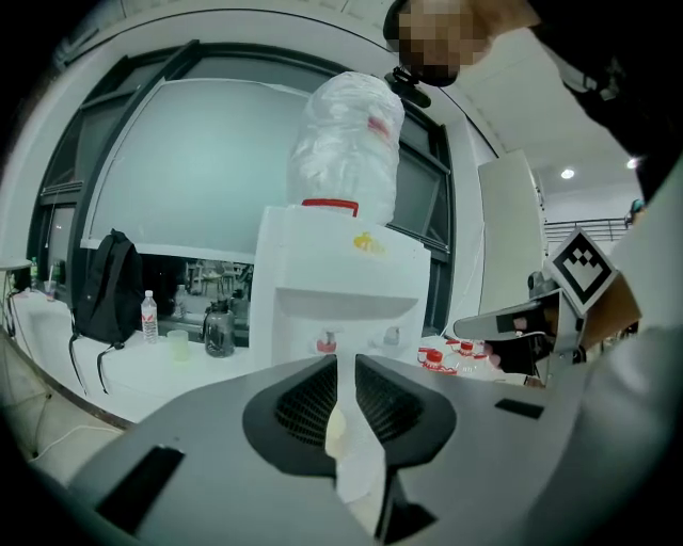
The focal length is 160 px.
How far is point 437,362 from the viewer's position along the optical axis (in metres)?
0.531

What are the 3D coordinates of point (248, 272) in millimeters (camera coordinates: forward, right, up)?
(808, -526, 9)

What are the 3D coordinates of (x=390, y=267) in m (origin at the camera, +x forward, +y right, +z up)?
(0.242, 0.070, 0.011)

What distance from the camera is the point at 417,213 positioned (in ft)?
4.220

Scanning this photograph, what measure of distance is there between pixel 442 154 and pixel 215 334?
2259 mm

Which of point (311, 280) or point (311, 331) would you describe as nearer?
point (311, 280)

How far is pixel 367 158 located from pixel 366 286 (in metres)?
0.227

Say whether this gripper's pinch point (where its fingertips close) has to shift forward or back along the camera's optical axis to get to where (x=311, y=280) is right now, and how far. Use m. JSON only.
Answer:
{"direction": "forward", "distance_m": 0.082}

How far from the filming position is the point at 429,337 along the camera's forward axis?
3.780 ft

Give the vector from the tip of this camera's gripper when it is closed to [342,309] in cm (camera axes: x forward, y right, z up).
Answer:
(13.8, -1.1, -0.3)

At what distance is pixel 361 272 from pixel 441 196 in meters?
1.570

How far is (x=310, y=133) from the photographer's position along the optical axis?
0.846 feet

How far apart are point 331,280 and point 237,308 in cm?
89.2

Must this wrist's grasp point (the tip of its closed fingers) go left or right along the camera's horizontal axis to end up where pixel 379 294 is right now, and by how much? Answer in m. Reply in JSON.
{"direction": "right", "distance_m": 0.044}

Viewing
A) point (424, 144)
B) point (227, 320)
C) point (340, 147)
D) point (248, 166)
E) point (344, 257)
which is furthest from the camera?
point (424, 144)

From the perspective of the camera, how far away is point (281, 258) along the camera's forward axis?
0.177m

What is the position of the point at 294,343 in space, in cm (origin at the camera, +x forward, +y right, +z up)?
(21.9, -7.3, -10.2)

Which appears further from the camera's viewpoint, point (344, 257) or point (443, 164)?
point (443, 164)

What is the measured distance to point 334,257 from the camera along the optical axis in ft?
0.667

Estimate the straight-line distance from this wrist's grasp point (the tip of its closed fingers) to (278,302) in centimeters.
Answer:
11.8

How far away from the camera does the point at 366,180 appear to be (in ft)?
0.821

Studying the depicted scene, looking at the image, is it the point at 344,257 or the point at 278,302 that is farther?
the point at 344,257

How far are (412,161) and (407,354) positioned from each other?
1.512 metres

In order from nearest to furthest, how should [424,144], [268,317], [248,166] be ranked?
[268,317]
[248,166]
[424,144]

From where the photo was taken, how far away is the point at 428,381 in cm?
6.6

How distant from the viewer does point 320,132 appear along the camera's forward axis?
25.0cm

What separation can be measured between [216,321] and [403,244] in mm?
655
